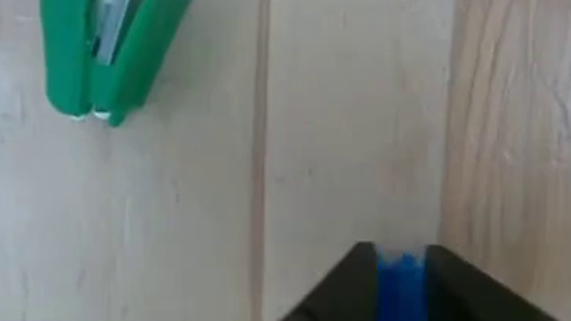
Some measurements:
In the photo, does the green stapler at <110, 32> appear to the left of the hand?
Yes
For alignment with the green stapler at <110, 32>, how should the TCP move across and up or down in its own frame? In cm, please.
Left 6.6 centimetres, up 4.6 centimetres
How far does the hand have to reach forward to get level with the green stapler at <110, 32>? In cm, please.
Approximately 2.5 centimetres
